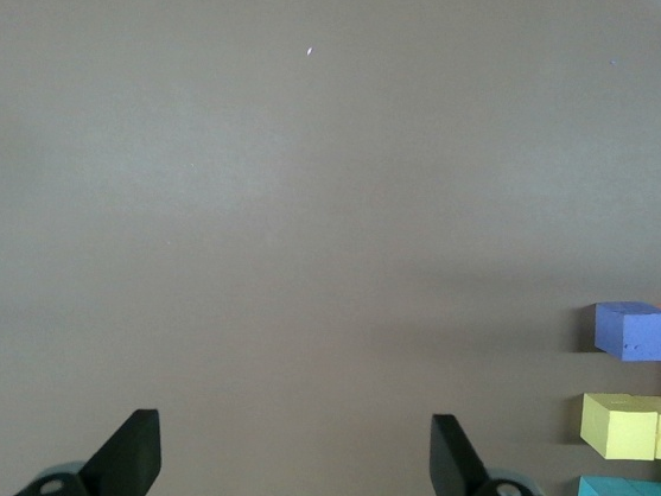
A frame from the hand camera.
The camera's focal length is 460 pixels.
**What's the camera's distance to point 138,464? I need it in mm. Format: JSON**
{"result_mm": 131}

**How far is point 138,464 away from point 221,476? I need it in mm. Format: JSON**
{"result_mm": 574}

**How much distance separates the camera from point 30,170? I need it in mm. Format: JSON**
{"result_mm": 601}

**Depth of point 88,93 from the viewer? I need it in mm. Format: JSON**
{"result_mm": 592}

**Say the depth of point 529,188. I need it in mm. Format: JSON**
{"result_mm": 597}

